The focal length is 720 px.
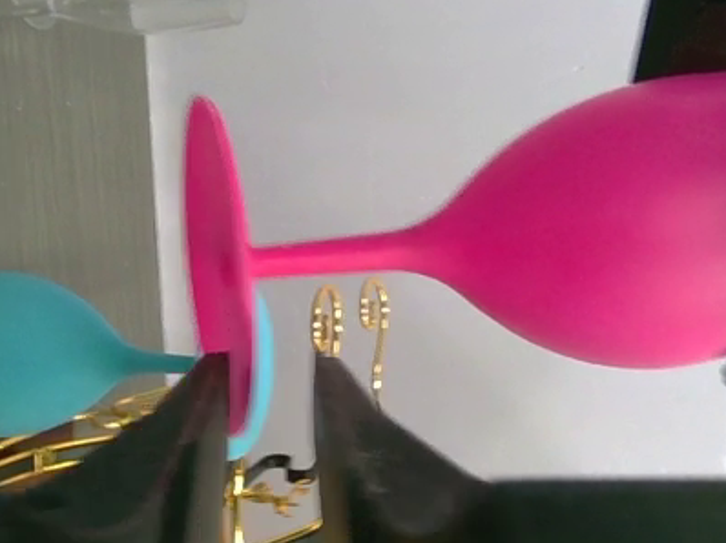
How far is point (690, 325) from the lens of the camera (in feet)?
0.553

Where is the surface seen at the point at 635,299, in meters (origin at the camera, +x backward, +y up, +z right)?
(-0.163, -0.006, 0.059)

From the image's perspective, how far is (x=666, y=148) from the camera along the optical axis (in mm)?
159

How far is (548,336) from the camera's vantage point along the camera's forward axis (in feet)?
0.573

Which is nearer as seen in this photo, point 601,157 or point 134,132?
point 601,157

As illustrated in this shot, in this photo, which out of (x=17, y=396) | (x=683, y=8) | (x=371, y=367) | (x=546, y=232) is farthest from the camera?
(x=371, y=367)

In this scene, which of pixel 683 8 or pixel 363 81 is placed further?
pixel 363 81

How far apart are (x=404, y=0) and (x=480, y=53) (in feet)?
0.309

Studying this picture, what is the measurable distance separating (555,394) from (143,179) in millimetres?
483

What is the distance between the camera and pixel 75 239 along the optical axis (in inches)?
24.34

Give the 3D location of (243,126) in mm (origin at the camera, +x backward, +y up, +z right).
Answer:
(-774, 158, -131)

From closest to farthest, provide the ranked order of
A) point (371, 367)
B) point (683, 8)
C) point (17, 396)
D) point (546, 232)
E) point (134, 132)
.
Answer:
point (546, 232) → point (683, 8) → point (17, 396) → point (134, 132) → point (371, 367)

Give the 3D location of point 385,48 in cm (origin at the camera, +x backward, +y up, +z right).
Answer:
(-74.0, 22.8, 2.2)

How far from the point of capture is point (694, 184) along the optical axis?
156mm

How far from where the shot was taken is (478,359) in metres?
0.764

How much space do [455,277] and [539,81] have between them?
599 millimetres

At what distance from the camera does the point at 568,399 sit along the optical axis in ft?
2.473

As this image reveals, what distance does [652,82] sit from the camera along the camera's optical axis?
0.175m

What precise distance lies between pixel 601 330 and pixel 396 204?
595mm

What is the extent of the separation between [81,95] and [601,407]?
23.17 inches

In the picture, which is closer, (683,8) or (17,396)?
(683,8)

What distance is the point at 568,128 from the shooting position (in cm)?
16.8
